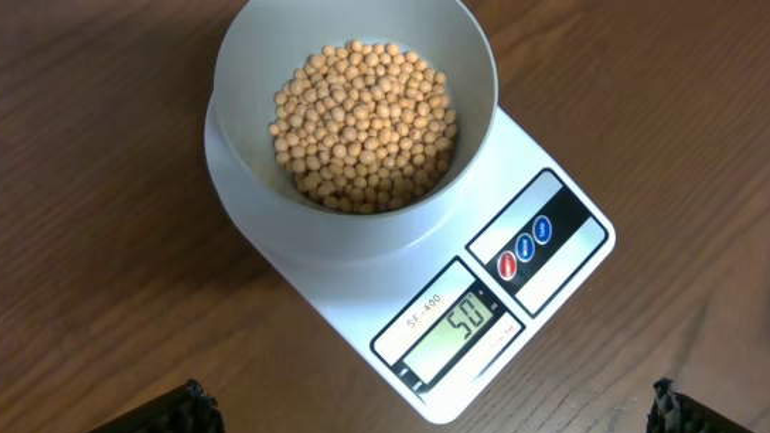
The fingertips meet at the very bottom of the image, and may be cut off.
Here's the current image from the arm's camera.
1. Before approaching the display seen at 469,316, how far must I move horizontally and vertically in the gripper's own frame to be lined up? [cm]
Right 1.8 cm, down 6.7 cm.
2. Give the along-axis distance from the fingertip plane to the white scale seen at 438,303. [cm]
13.9 cm.
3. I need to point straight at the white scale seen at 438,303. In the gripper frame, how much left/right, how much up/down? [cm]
Right 0.1 cm, down 5.9 cm.
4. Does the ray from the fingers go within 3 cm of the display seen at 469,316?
No.
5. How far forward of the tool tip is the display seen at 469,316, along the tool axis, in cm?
13.8 cm.
